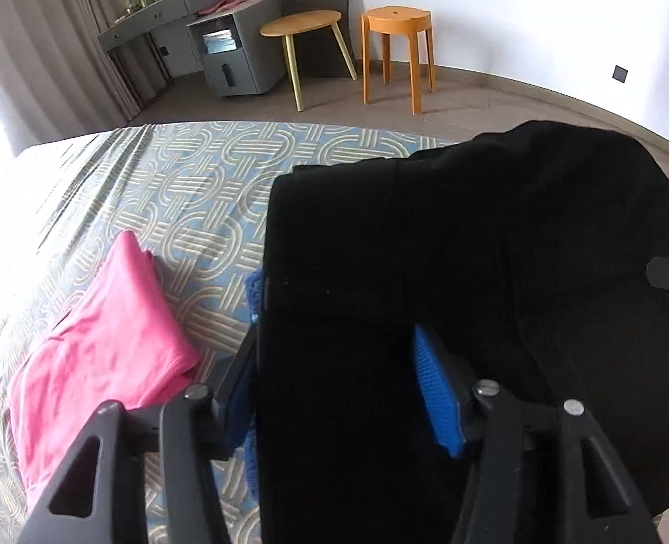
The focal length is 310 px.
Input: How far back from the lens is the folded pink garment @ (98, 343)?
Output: Roughly 17.5 cm
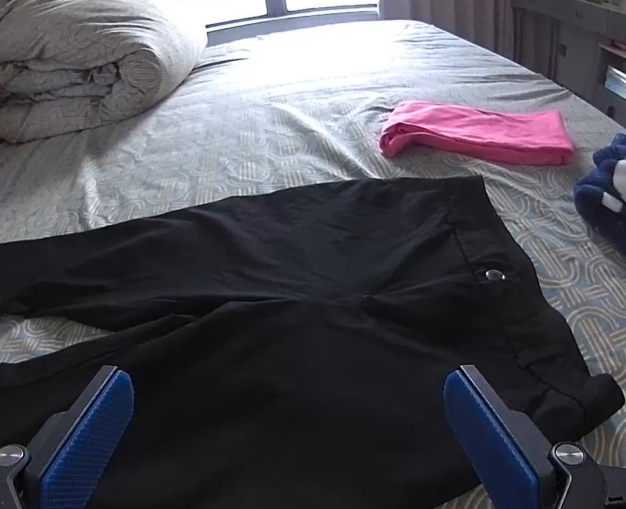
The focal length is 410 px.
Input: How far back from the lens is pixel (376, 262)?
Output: Roughly 38.9 cm
